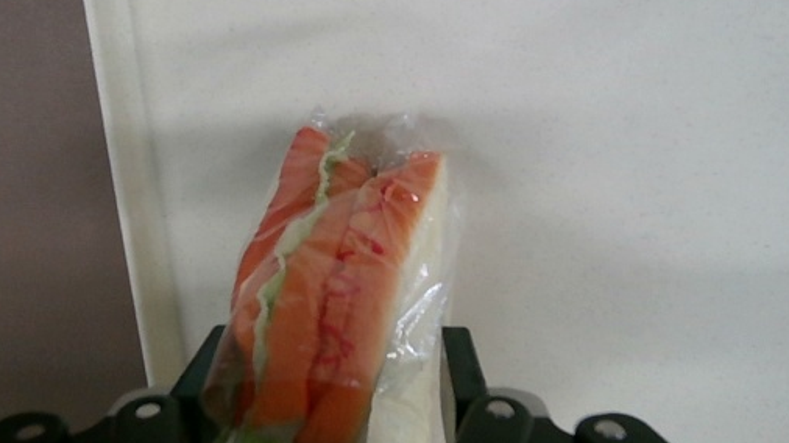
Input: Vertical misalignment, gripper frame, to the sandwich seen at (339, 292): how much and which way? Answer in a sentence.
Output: The up/down move of the end effector in its own frame that lines it up with the sandwich seen at (339, 292) is 28 mm up.
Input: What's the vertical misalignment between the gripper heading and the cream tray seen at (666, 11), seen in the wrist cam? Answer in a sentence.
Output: In gripper coordinates, the vertical delta from the gripper's pointing axis to the cream tray seen at (666, 11) is 94 mm up.
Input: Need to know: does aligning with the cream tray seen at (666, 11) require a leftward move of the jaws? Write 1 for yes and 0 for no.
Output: 0
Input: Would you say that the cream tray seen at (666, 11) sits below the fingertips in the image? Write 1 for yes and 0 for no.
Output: 0.
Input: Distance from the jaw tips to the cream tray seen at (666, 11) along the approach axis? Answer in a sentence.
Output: Depth-wise, along the approach, the cream tray seen at (666, 11) lies in front of the fingers by 51 mm.
